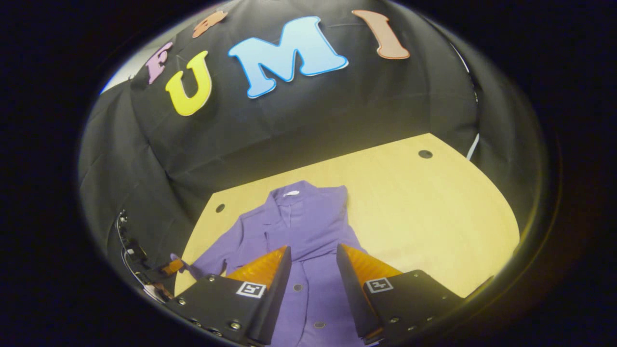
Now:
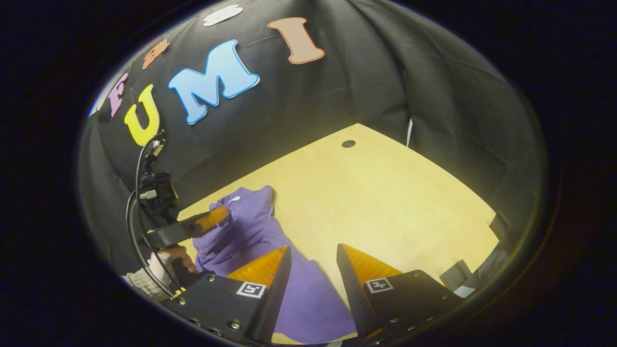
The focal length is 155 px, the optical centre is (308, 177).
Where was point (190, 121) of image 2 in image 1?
[251, 94]
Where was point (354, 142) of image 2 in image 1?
[430, 154]
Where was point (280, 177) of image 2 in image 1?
[350, 177]
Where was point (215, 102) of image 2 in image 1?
[288, 77]
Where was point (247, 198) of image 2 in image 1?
[311, 195]
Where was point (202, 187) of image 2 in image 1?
[248, 171]
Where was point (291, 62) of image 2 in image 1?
[380, 54]
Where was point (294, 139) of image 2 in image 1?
[368, 137]
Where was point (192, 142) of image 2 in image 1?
[249, 118]
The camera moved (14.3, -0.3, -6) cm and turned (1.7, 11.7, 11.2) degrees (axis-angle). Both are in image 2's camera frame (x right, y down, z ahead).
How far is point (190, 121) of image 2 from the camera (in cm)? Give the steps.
Match in image 1: (251, 94)
Lens distortion: too large to triangulate
Depth ≈ 46.9 cm
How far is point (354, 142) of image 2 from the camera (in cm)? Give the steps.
Match in image 1: (430, 154)
Lens distortion: too large to triangulate
Depth ≈ 57.8 cm
